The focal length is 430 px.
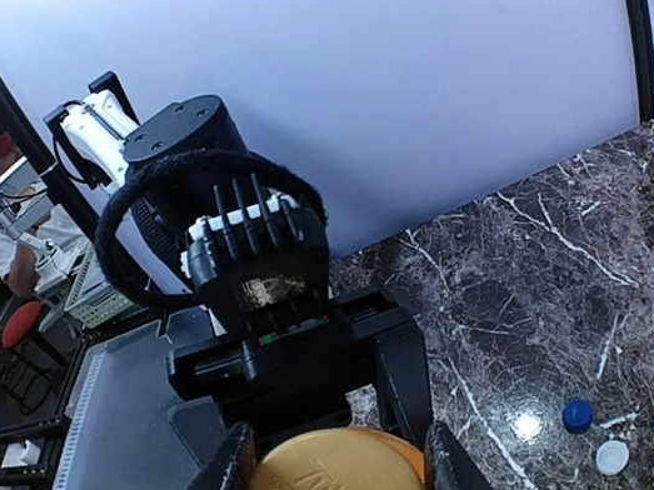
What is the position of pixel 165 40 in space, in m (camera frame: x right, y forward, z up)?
(-0.226, 0.521, 0.281)

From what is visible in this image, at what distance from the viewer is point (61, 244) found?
3.820ft

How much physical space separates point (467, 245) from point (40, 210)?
0.782 meters

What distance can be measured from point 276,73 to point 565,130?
19.67 inches

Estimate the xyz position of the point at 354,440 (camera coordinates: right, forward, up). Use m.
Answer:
(0.006, 0.085, -0.042)

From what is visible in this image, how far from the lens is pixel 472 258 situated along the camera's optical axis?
577mm

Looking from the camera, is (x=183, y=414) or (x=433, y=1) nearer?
(x=183, y=414)

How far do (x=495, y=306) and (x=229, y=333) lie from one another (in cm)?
42.1

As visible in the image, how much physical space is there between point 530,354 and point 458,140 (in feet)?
1.194

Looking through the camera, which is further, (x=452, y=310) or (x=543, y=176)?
(x=543, y=176)

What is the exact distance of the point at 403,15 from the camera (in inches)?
21.04

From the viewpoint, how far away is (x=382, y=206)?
70.5 cm

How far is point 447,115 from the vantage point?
0.625m

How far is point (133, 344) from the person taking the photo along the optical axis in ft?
2.546

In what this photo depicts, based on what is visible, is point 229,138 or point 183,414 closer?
point 183,414

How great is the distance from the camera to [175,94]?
566 millimetres

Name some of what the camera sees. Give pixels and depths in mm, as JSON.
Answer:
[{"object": "small round blue plastic cap", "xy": [577, 415], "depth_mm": 342}, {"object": "white round plastic cap", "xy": [612, 458], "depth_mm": 296}]

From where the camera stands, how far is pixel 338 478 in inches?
3.17
